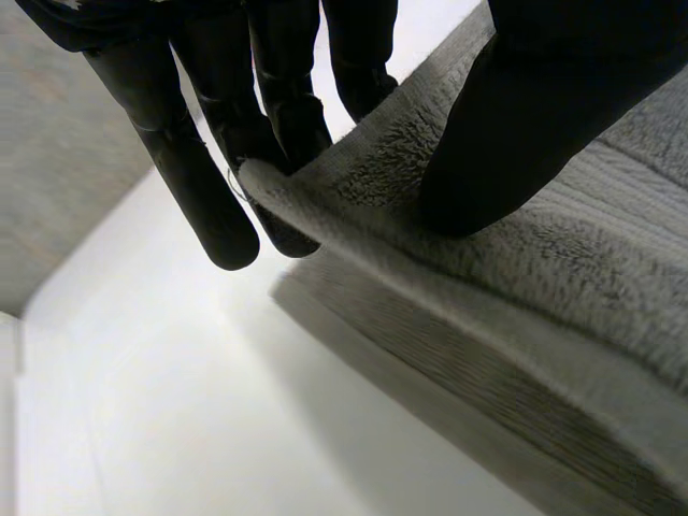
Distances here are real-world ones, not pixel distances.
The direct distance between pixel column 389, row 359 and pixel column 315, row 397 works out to 1.8 inches.
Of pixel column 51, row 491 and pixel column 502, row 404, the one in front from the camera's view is pixel column 502, row 404.
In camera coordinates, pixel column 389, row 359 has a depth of 8.3 inches.
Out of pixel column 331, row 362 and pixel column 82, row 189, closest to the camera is pixel column 331, row 362.
